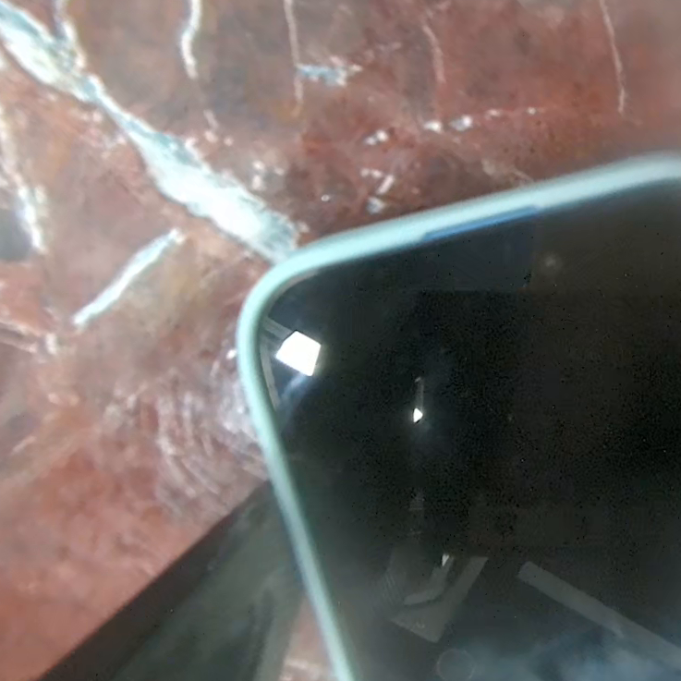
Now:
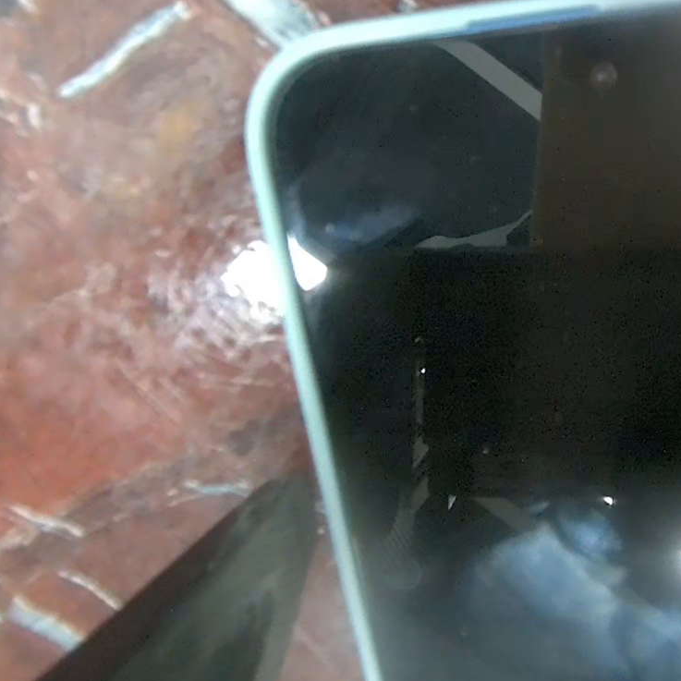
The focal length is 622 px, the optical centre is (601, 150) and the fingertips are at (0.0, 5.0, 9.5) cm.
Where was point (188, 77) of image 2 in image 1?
[185, 293]
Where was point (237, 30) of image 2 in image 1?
[226, 247]
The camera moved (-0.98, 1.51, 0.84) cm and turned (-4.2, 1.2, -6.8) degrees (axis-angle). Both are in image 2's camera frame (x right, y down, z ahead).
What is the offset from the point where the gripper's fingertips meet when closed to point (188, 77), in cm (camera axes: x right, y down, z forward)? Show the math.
Same point in image 1: (185, 293)
Lens distortion: small, but non-square pixels can throw off triangulation
Depth ≈ 8.6 cm
Right of the camera = (x − centre x) × depth / focal length = (188 − 601) × 8.6 / 622 = -5.7 cm
Down from the camera = (y − centre y) × depth / focal length = (77 − 150) × 8.6 / 622 = -1.0 cm
Offset = (right, down, depth) − fingertips = (-5.7, -1.0, 8.6) − (0.0, 5.0, 9.5) = (-5.7, -6.0, -0.9) cm
Between the fingers? no
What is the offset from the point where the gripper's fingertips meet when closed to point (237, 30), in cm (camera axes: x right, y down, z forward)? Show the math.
Same point in image 1: (226, 247)
Lens distortion: small, but non-square pixels can throw off triangulation
Depth ≈ 8.5 cm
Right of the camera = (x − centre x) × depth / focal length = (237 − 601) × 8.5 / 622 = -5.0 cm
Down from the camera = (y − centre y) × depth / focal length = (30 − 150) × 8.5 / 622 = -1.6 cm
Offset = (right, down, depth) − fingertips = (-5.0, -1.6, 8.5) − (0.0, 5.0, 9.5) = (-5.0, -6.6, -1.0) cm
Between the fingers? no
